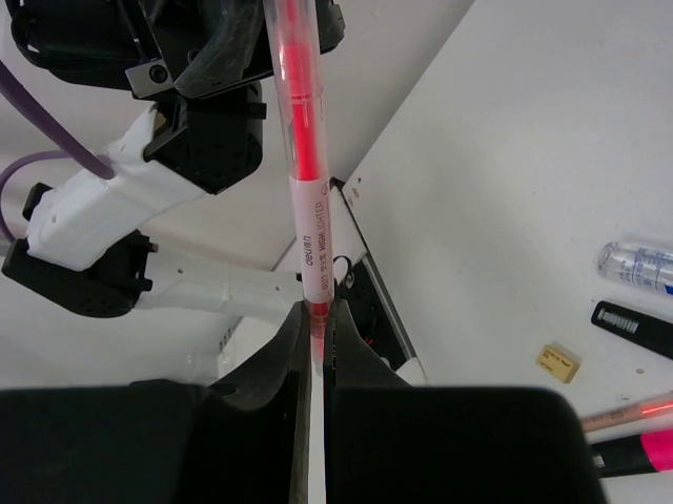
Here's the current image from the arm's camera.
the spot at pixel (272, 134) vs the spot at pixel (222, 81), which is further away
=> spot at pixel (272, 134)
the spot at pixel (277, 243) vs the spot at pixel (396, 236), which is further away
=> spot at pixel (277, 243)
the spot at pixel (218, 374) vs the spot at pixel (454, 453), which is further away
=> spot at pixel (218, 374)
How far does the spot at pixel (464, 90) lie from the point of view of this shot? Give it in inches. No need to be exact. Leave out the unit.
=> 23
Between the spot at pixel (272, 134) and the spot at pixel (222, 81), how far is it? Give it in inches. No need to be exact. Leave out the unit.
=> 24
Estimate, in the real 3D scene, the distance from the spot at pixel (218, 374) to the spot at pixel (454, 453). Give it in inches. No need to be exact. Leave out the unit.
=> 45
